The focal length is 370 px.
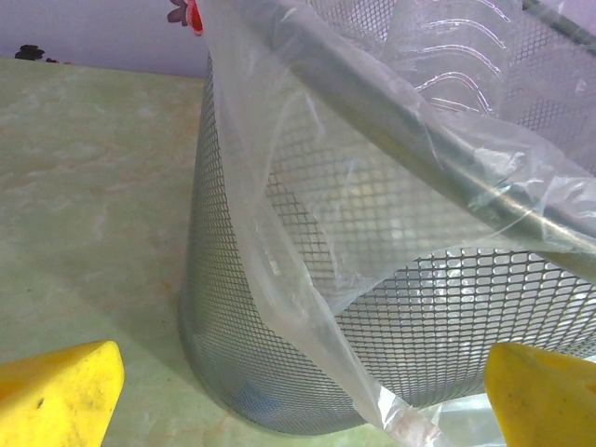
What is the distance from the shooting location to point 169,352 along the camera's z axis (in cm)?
29.3

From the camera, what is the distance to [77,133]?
394 mm

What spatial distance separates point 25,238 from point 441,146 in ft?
1.153

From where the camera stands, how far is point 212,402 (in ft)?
0.927

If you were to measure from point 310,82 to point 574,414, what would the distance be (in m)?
0.081

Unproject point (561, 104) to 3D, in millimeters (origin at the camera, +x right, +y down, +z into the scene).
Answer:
(169, -76, 233)

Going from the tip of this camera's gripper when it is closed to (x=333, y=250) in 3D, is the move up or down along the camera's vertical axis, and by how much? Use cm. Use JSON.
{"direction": "up", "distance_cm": 2.2}

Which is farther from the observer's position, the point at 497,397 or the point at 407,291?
the point at 407,291

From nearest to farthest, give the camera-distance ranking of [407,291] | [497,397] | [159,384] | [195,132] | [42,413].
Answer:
[42,413], [497,397], [407,291], [159,384], [195,132]

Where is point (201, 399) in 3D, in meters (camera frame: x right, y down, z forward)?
(-0.074, 0.137, 0.281)

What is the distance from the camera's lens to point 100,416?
8.5 cm

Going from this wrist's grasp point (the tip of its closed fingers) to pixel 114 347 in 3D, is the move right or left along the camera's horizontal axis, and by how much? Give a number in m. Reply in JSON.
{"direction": "left", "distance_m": 0.048}

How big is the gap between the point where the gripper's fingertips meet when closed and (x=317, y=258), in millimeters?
24

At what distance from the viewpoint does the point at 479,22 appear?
0.237m

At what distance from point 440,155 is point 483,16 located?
0.750ft

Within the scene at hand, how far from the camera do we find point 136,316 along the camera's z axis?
0.301 metres

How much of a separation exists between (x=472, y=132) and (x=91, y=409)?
0.331 ft

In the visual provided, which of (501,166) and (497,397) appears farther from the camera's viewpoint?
(497,397)

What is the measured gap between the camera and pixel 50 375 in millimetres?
71

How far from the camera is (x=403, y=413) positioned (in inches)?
4.63

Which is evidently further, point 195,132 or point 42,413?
point 195,132

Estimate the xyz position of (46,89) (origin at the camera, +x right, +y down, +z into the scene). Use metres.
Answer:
(-0.289, -0.153, 0.415)

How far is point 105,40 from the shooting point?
1.551 ft

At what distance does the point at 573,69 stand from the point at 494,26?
0.056 meters

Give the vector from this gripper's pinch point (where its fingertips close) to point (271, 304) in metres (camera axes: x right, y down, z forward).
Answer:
(-0.010, -0.001, 0.032)

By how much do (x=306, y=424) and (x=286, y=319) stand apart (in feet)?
0.568

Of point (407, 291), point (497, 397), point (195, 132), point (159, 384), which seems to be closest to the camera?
point (497, 397)
